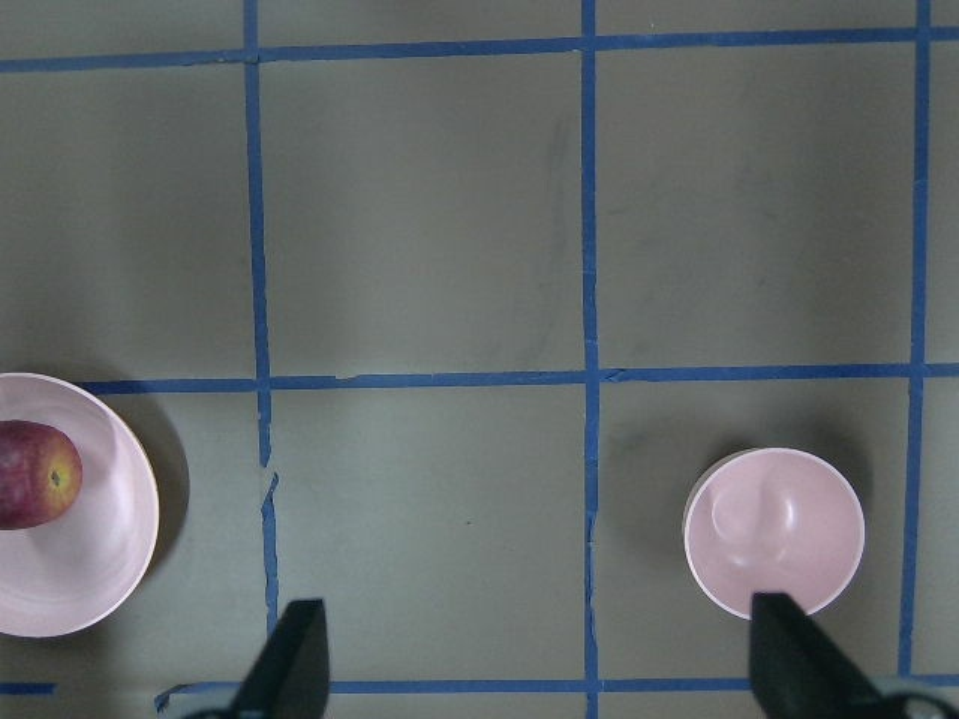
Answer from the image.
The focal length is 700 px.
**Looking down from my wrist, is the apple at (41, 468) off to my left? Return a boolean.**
true

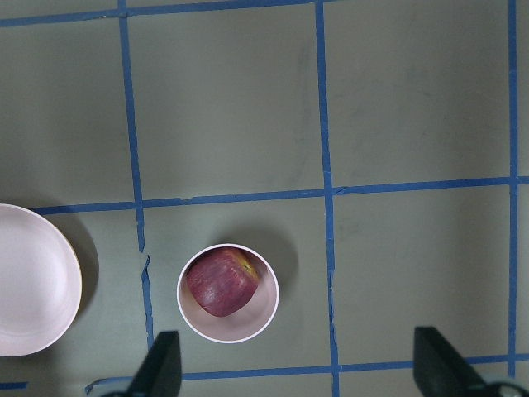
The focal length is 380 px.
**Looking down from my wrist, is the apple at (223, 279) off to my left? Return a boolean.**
true

